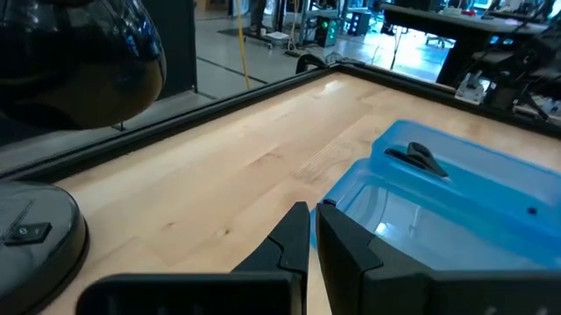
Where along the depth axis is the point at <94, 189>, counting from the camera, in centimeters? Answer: Roughly 29.3cm
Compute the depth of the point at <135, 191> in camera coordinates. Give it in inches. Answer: Roughly 11.7in
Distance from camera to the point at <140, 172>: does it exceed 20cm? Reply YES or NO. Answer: YES
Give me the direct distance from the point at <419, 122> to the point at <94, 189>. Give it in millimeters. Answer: Roughly 536mm
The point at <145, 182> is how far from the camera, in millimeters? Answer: Roughly 311mm
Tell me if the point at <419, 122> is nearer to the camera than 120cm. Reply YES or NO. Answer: YES
